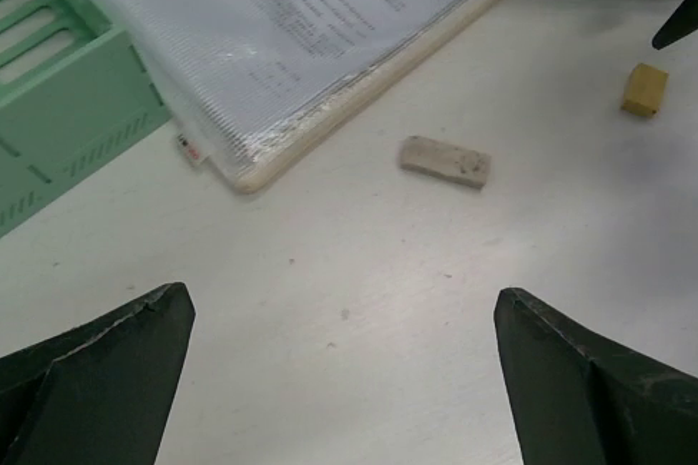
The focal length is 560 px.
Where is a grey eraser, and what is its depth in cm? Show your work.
Pixel: (444, 163)
Edges: (399, 148), (487, 173)
Size in pixels = √((487 - 399)² + (173 - 148)²) = 91 px
True size ≈ 5.7 cm
Distance = focal length × true size / size in pixels = 560 × 5.7 / 91 = 35.1 cm
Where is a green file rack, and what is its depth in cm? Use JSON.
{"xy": [0, 75], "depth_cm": 36.5}
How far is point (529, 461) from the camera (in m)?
0.121
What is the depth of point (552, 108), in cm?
38.1
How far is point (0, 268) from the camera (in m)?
0.328
